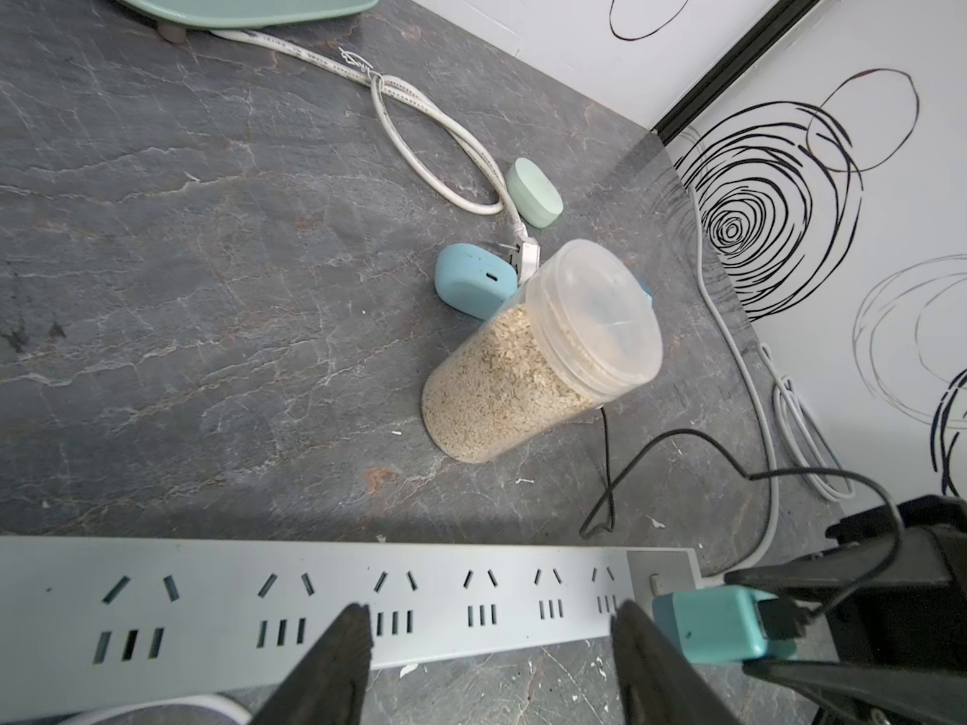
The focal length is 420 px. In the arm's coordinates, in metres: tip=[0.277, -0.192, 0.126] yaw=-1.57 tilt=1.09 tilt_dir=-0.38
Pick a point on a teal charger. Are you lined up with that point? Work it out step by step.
Teal charger: pixel (474, 275)
Going straight down, the gripper lands at: (328, 614)
Error right in the image ≈ 0.050 m
Error up in the image ≈ 0.178 m
Image right, in the arm's axes = (cos(yaw), sin(yaw)) = (cos(-1.57), sin(-1.57)) = (0.001, -1.000)
Image up, in the arm's axes = (-sin(yaw), cos(yaw)) = (1.000, 0.001)
Move = error right × image right + error up × image up = 0.050 × (0.001, -1.000) + 0.178 × (1.000, 0.001) = (0.178, -0.050) m
Goal = tip + move = (0.277, -0.192) + (0.178, -0.050) = (0.455, -0.242) m
Distance to move = √(0.178² + (-0.050)²) = 0.185 m
Lined up (within 0.02 m)? 0.185 ≥ 0.02, so no
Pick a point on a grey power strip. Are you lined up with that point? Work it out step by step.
Grey power strip: pixel (52, 627)
Going straight down, the gripper lands at: (328, 614)
Error right in the image ≈ -0.085 m
Error up in the image ≈ -0.003 m
Image right, in the arm's axes = (cos(yaw), sin(yaw)) = (cos(-1.57), sin(-1.57)) = (0.001, -1.000)
Image up, in the arm's axes = (-sin(yaw), cos(yaw)) = (1.000, 0.001)
Move = error right × image right + error up × image up = -0.085 × (0.001, -1.000) + (-0.003) × (1.000, 0.001) = (-0.003, 0.085) m
Goal = tip + move = (0.277, -0.192) + (-0.003, 0.085) = (0.274, -0.107) m
Distance to move = √((-0.003)² + 0.085²) = 0.085 m
Lined up (within 0.02 m)? 0.085 ≥ 0.02, so no
